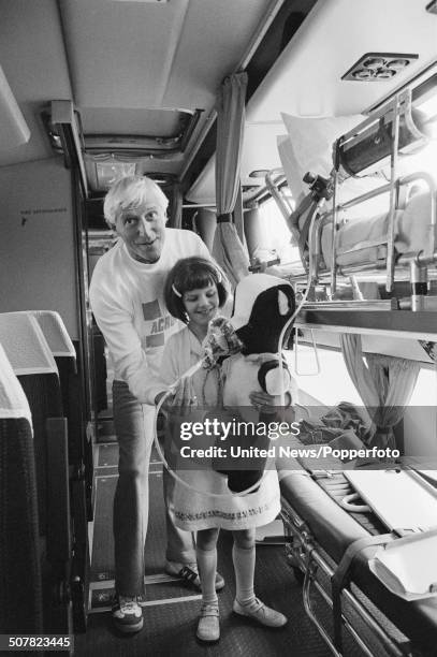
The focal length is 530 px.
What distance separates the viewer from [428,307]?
1303mm

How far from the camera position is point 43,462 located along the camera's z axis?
6.73 ft

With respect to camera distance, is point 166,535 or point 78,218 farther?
point 78,218

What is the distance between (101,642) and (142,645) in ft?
0.61

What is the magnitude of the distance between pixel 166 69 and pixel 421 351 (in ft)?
7.13

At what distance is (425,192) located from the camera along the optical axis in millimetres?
1439

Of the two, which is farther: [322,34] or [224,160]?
[224,160]

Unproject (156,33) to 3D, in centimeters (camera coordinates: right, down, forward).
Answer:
(-31, -149, 268)

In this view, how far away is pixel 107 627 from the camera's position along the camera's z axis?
95.4 inches

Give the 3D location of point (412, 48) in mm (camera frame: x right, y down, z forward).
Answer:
(915, -1317, 2504)

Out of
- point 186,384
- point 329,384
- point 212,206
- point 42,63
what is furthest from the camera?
point 212,206

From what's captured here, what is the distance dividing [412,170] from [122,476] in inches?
72.7

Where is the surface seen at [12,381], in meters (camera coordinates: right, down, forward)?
(-0.41, 0.11, 1.05)

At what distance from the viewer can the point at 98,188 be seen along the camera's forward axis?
5.77m

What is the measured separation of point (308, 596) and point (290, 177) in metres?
1.86

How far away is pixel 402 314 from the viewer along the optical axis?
135 cm

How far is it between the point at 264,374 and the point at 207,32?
1929 mm

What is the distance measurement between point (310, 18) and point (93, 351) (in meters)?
4.26

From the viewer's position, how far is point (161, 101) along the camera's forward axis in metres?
3.49

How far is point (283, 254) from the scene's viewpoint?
4484 mm

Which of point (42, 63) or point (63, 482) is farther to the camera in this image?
point (42, 63)

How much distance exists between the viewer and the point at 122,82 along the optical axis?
10.5ft

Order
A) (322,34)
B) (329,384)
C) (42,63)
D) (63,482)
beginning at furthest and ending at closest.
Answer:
(329,384), (42,63), (322,34), (63,482)
